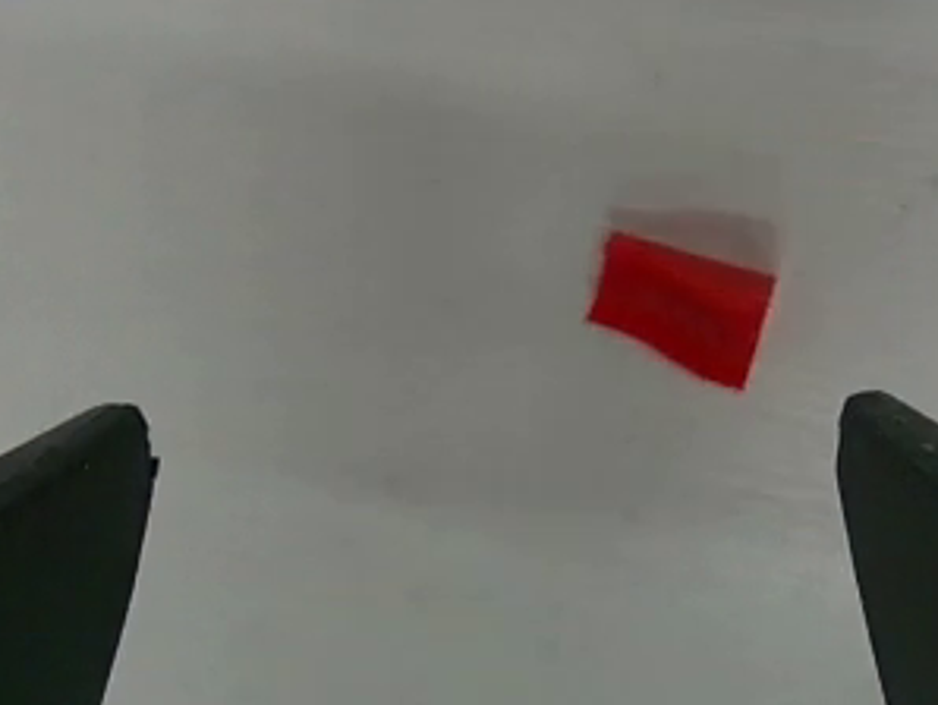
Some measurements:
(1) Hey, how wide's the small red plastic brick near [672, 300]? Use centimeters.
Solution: The small red plastic brick near [672, 300]: about 1.9 centimeters.
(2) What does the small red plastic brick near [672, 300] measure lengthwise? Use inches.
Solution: That's around 1.2 inches.
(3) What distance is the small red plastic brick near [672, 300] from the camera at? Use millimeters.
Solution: 222 millimeters, roughly.
